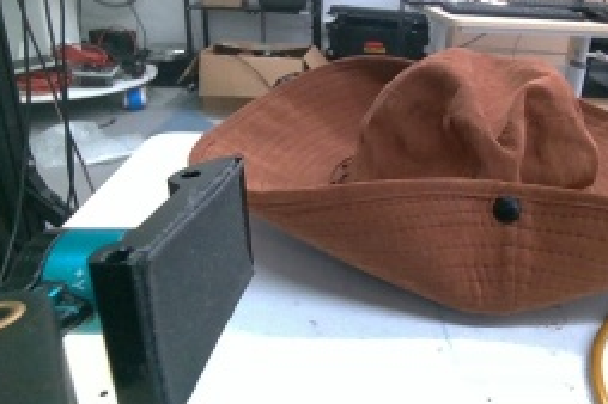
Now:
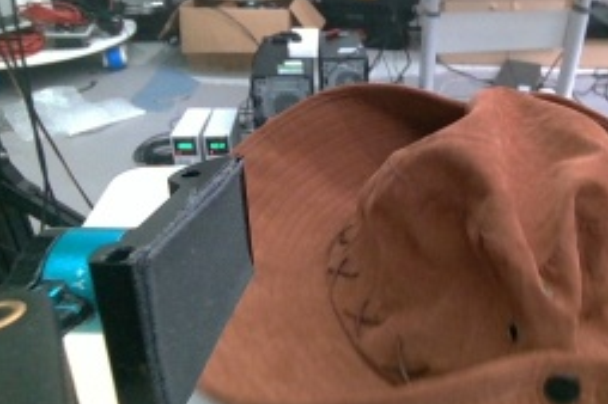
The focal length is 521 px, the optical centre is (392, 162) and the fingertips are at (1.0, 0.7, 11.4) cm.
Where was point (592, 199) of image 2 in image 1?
[539, 101]
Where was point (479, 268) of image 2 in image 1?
[451, 148]
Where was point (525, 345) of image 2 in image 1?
[480, 177]
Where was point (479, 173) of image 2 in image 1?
[452, 76]
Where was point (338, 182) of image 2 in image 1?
[343, 135]
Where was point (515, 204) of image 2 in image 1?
[479, 99]
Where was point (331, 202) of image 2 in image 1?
[336, 147]
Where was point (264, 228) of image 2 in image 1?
[278, 157]
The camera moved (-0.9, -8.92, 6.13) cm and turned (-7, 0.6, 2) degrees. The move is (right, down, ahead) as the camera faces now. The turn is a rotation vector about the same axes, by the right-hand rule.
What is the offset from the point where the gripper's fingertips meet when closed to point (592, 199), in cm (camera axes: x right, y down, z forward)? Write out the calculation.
In image 1: (539, 101)
Lens distortion: small
Without the rotation = (539, 101) rotated by (7, -0.6, -2) degrees = (533, 30)
Parallax in y = 30 - 199 = -169 px
Pixels from centre = 30 - 162 = -132 px
Depth = (focal length · move down - pixels from centre · move ahead) / parallax = (521 · (-8.92) - (-132) · 6.13) / (-169) = (-4647.32 - (-809.16)) / (-169) = -3838.16 / (-169) = 22.7 cm
Right of the camera = (x - centre x) · depth / focal length = (592 - 392) · 22.7 / 521 = 8.7 cm
Down from the camera = (y - centre y) · depth / focal length = (199 - 162) · 22.7 / 521 = 1.6 cm
Offset = (right, down, depth) - fingertips = (8.7, 1.6, 22.7) - (1.0, 0.7, 11.4) = (7.7, 0.9, 11.3) cm
Between the fingers? no
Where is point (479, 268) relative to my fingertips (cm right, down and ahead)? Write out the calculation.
In image 1: (451, 148)
Lens distortion: small
Without the rotation = (451, 148) rotated by (7, -0.6, -2) degrees = (444, 82)
Parallax in y = 82 - 268 = -186 px
Pixels from centre = 82 - 162 = -80 px
Depth = (focal length · move down - pixels from centre · move ahead) / parallax = (521 · (-8.92) - (-80) · 6.13) / (-186) = (-4647.32 - (-490.4)) / (-186) = -4156.92 / (-186) = 22.3 cm
Right of the camera = (x - centre x) · depth / focal length = (479 - 392) · 22.3 / 521 = 3.7 cm
Down from the camera = (y - centre y) · depth / focal length = (268 - 162) · 22.3 / 521 = 4.5 cm
Offset = (right, down, depth) - fingertips = (3.7, 4.5, 22.3) - (1.0, 0.7, 11.4) = (2.7, 3.8, 10.9) cm
Between the fingers? no
